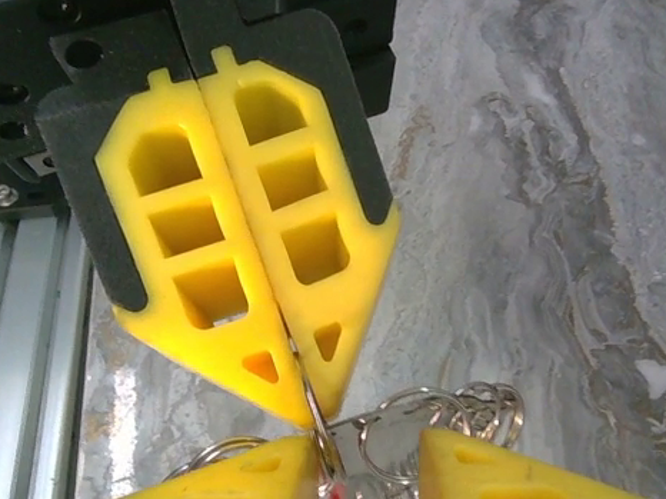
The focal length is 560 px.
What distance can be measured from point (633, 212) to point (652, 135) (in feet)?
0.254

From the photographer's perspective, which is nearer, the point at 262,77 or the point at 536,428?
the point at 262,77

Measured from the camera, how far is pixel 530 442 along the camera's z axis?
10.47 inches

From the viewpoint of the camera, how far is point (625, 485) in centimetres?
25.4

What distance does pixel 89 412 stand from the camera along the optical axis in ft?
0.912

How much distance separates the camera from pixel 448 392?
26.7 centimetres

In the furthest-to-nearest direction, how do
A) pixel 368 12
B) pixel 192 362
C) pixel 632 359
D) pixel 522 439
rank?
pixel 632 359
pixel 522 439
pixel 368 12
pixel 192 362

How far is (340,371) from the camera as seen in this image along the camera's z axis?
97 millimetres

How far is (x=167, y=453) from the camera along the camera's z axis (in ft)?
0.873

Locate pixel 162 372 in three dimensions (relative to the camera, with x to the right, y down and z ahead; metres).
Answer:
(-0.087, 0.063, 0.289)

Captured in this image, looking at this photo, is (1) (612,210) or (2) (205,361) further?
(1) (612,210)

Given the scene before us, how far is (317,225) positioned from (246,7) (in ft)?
0.129

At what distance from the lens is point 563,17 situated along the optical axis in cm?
45.8

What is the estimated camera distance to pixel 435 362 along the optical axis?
290mm

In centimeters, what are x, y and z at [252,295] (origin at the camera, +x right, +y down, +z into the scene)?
(-1.4, 0.8, 9.5)

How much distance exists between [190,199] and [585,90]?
1.299 feet

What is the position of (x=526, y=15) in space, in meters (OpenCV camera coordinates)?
(0.164, -0.198, 0.461)

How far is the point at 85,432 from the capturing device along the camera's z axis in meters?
0.273

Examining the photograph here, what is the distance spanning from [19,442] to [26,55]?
0.760ft

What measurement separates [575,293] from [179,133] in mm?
276

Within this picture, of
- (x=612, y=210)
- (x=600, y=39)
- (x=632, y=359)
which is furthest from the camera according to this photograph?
(x=600, y=39)

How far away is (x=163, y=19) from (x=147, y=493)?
0.254 feet

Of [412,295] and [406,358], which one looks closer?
[406,358]
